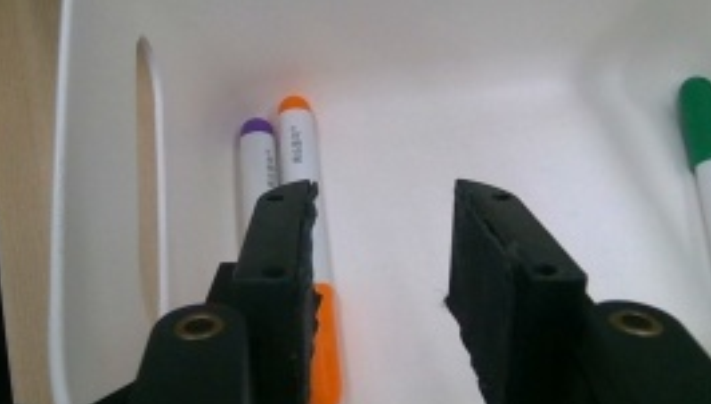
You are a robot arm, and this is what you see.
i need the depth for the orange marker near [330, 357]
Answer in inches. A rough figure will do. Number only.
9
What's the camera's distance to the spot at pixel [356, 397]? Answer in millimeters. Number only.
222
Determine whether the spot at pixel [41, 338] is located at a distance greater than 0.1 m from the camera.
yes
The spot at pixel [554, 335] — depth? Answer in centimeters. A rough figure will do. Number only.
7
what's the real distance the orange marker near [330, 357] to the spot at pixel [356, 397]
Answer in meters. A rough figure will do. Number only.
0.02
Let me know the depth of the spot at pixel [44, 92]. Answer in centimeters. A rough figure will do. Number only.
27
